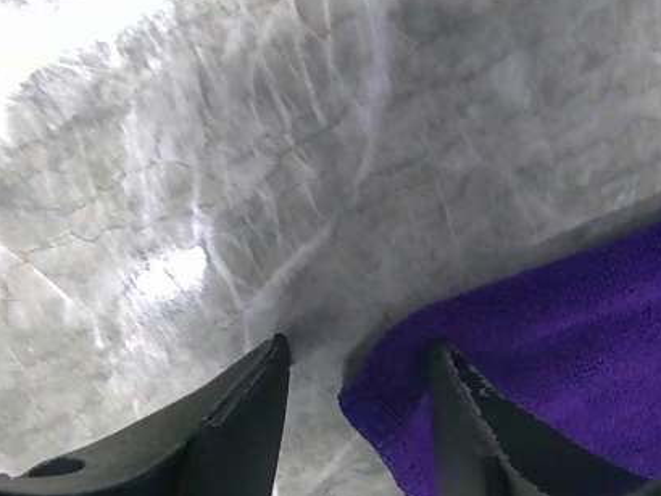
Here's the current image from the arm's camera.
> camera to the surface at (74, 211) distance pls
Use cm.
13.6 centimetres
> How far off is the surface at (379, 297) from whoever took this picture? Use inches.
5.8 inches
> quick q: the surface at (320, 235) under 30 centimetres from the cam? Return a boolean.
true
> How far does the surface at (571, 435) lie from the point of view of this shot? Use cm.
16.3 centimetres
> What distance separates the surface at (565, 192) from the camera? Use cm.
13.5 centimetres
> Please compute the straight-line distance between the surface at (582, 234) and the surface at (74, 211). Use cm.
11.0 centimetres
